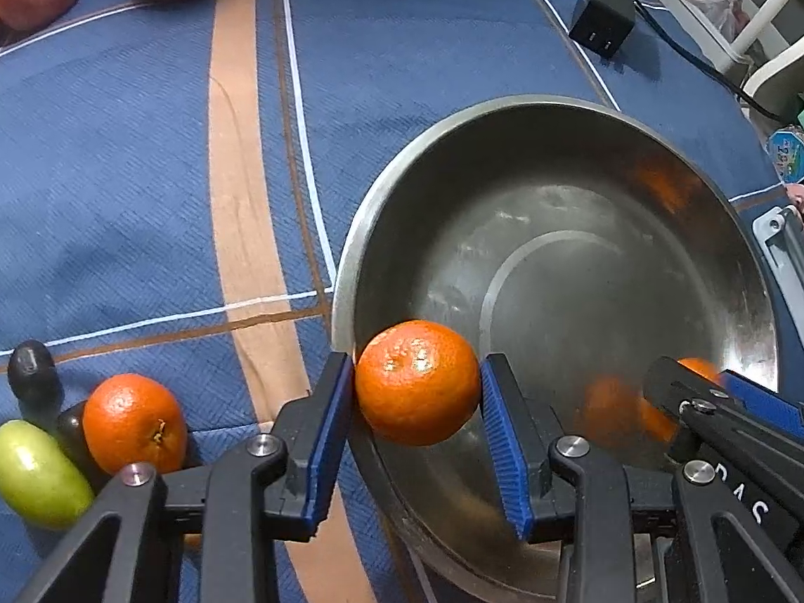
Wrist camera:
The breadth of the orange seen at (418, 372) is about 3 cm.
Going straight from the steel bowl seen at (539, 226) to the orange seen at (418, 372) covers 12 cm.
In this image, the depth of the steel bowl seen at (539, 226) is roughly 20 cm.
